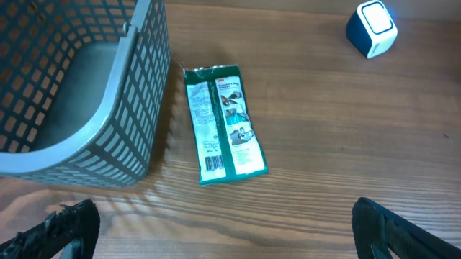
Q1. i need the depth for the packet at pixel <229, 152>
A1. It's roughly 48.3 cm from the lens.

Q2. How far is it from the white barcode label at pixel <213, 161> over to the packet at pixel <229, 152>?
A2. ~3.8 cm

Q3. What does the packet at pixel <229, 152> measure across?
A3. I'd estimate 12.3 cm.

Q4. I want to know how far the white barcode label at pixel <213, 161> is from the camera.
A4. Close to 47.2 cm.

